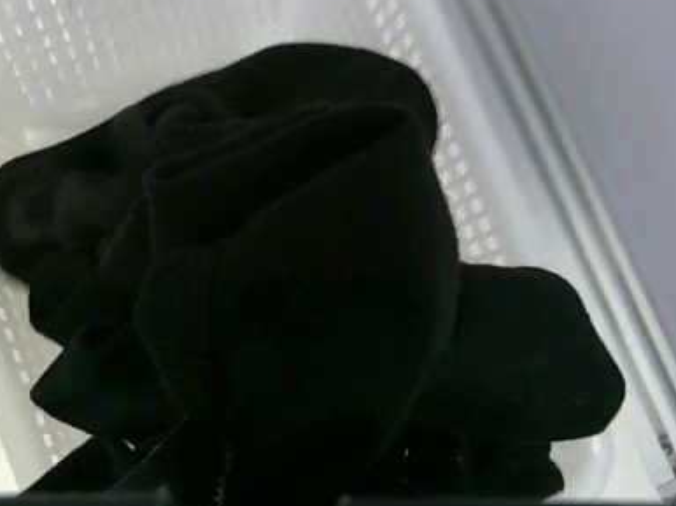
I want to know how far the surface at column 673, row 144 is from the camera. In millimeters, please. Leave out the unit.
453
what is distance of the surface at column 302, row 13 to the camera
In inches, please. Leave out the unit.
17.1
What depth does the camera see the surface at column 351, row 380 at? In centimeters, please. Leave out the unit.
12.1
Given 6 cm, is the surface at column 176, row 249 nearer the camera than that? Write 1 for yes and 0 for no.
0
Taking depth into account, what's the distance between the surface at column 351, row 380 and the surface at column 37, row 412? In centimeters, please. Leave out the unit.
22.9
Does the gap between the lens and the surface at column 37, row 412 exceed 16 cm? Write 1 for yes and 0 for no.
1
